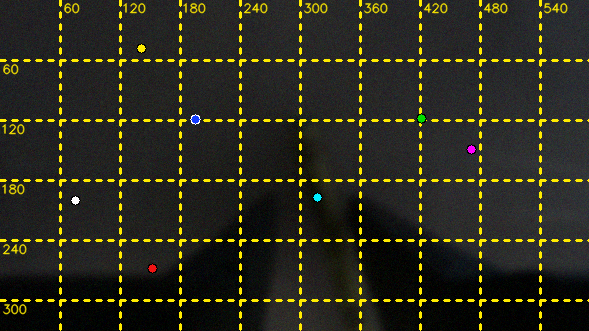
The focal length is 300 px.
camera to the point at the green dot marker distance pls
around 9.1cm
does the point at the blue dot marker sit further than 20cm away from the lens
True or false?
false
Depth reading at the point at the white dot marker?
around 9.0cm
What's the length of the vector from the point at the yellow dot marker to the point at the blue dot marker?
around 2.6cm
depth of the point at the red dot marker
around 9.2cm
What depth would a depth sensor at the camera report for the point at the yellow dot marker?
around 8.7cm
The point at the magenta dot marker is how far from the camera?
around 9.2cm
